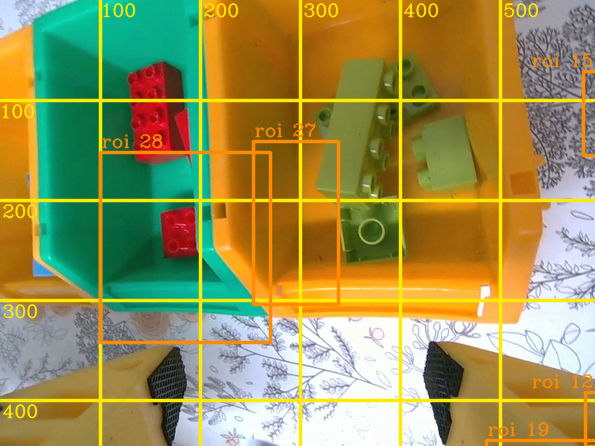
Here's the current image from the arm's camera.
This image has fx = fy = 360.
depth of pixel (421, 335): 0.20 m.
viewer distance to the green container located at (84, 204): 0.22 m.
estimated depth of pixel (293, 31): 0.22 m.
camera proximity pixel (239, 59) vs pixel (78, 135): Pixel (239, 59).
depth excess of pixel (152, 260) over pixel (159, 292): 0.04 m.
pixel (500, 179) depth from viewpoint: 0.12 m.
